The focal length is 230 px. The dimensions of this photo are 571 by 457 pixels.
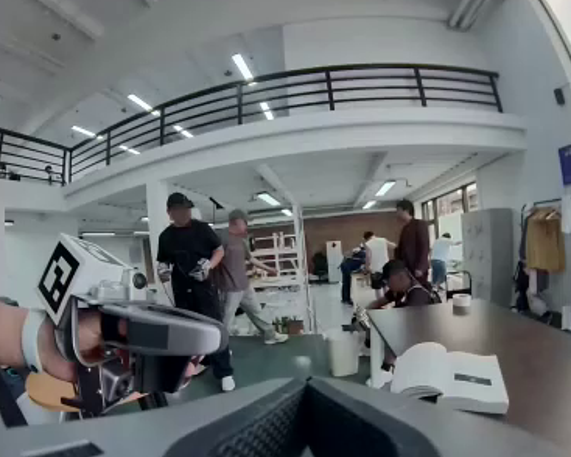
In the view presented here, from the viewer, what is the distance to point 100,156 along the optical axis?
4211 mm

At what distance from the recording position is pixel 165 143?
12.576 feet

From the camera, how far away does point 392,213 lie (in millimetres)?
5901

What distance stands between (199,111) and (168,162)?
38.51 inches

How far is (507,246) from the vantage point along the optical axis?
107.56 inches

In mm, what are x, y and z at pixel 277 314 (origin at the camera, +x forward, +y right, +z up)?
(3412, -132, -1307)

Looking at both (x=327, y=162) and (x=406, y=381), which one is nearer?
(x=406, y=381)

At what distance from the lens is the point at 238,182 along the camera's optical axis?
5.109 meters

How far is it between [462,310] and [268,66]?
6.708 m

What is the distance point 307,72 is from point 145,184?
2.949 metres

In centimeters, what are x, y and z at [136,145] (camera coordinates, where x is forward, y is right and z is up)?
(387.4, -265.8, 154.5)

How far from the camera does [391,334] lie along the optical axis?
924 mm

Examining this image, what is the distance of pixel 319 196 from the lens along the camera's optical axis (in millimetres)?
6127

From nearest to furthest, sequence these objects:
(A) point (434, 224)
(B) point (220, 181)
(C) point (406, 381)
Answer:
1. (C) point (406, 381)
2. (B) point (220, 181)
3. (A) point (434, 224)

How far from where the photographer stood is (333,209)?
6.290 meters

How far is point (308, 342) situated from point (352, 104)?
3.286 metres

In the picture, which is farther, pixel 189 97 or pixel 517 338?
pixel 189 97

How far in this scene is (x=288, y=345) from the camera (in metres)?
2.705

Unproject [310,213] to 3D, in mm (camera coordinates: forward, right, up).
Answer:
(6419, 673, 412)

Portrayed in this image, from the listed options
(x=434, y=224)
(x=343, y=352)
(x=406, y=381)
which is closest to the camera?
(x=406, y=381)

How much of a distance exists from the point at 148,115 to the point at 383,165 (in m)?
4.238

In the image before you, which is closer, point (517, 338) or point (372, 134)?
point (517, 338)

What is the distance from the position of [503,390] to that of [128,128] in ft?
18.283
